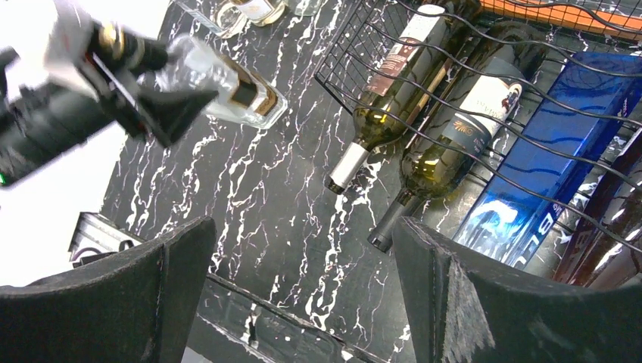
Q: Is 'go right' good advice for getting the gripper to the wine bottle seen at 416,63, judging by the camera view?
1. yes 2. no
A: 1. yes
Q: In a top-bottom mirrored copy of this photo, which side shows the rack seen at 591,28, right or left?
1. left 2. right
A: 2. right
